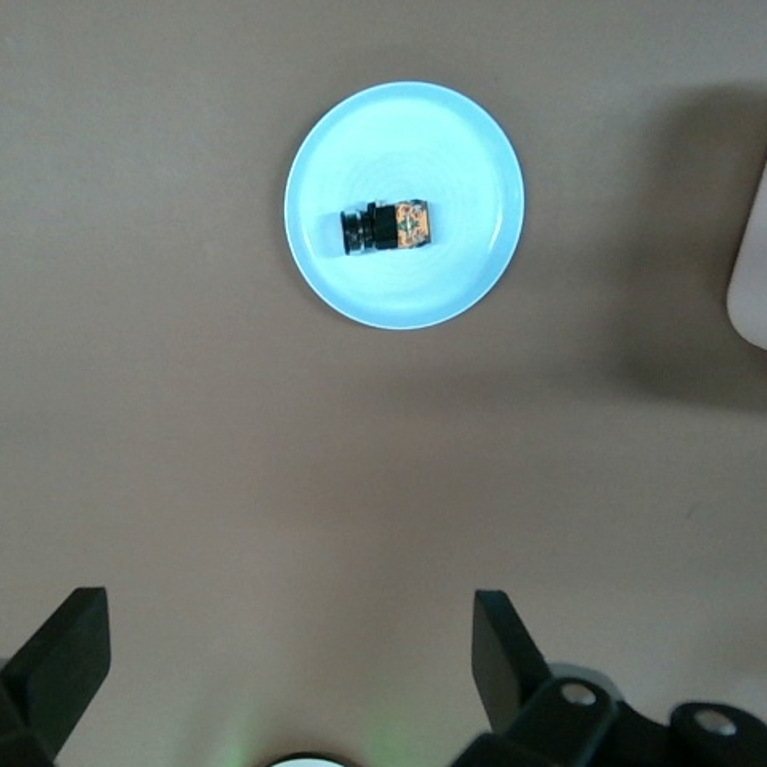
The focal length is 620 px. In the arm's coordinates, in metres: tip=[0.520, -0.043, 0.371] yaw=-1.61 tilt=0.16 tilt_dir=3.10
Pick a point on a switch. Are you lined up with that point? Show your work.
Switch: pixel (385, 230)
Spot straight below the gripper: (316, 352)
Error right in the picture ≈ 0.056 m
Error up in the picture ≈ 0.100 m
Picture right, in the arm's axes = (cos(yaw), sin(yaw)) = (cos(-1.61), sin(-1.61)) = (-0.039, -0.999)
Picture up, in the arm's axes = (-sin(yaw), cos(yaw)) = (0.999, -0.039)
Move = error right × picture right + error up × picture up = 0.056 × (-0.039, -0.999) + 0.100 × (0.999, -0.039) = (0.098, -0.060) m
New position = tip + move = (0.520, -0.043) + (0.098, -0.060) = (0.618, -0.103) m
Length of the move = √(0.098² + (-0.060)²) = 0.115 m
Lined up (within 0.02 m)? 0.115 ≥ 0.02, so no
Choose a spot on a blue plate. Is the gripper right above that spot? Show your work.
Blue plate: pixel (468, 256)
Spot straight below the gripper: (316, 352)
Error right in the picture ≈ 0.126 m
Error up in the picture ≈ 0.079 m
Picture right, in the arm's axes = (cos(yaw), sin(yaw)) = (cos(-1.61), sin(-1.61)) = (-0.039, -0.999)
Picture up, in the arm's axes = (-sin(yaw), cos(yaw)) = (0.999, -0.039)
Move = error right × picture right + error up × picture up = 0.126 × (-0.039, -0.999) + 0.079 × (0.999, -0.039) = (0.074, -0.129) m
New position = tip + move = (0.520, -0.043) + (0.074, -0.129) = (0.594, -0.172) m
Length of the move = √(0.074² + (-0.129)²) = 0.149 m
Lined up (within 0.02 m)? 0.149 ≥ 0.02, so no
